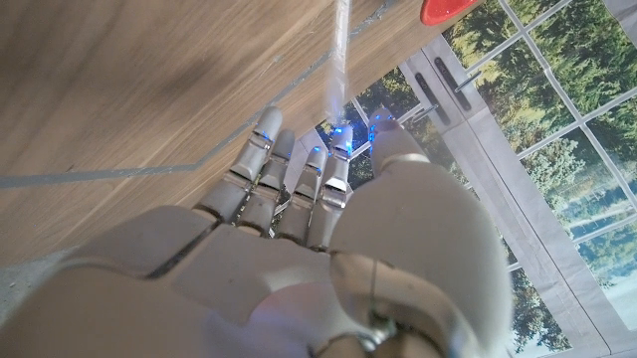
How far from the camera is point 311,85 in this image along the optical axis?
331 mm

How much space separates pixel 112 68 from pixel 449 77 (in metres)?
0.543

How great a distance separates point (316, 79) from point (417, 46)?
0.883 ft

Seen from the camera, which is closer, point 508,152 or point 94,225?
point 94,225

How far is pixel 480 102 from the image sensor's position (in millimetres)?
467

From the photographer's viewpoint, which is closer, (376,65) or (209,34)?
(209,34)

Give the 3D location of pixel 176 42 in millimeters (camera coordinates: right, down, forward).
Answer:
(-100, -92, 153)

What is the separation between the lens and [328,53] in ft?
0.919

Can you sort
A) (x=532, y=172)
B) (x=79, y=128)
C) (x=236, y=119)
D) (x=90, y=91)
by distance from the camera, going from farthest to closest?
(x=532, y=172), (x=236, y=119), (x=79, y=128), (x=90, y=91)

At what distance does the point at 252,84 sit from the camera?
0.246 m

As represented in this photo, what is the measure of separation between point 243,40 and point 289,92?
0.132 metres

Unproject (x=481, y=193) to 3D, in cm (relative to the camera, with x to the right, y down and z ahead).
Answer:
(34.9, 1.3, 49.1)

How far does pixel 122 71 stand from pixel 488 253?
0.708 feet

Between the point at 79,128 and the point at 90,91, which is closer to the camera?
the point at 90,91

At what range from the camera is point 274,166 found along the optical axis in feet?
0.433

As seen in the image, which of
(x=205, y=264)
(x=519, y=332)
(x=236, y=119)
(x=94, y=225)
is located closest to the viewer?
(x=205, y=264)

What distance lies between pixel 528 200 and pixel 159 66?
0.641 m

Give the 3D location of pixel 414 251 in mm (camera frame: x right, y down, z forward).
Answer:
(21, 14, 51)

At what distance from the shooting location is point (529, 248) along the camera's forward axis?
1.579ft

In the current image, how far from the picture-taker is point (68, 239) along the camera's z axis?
325 mm

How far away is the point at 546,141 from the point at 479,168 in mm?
126

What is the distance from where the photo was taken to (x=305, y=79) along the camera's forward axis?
30.4 centimetres

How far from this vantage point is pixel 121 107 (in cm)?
17.5
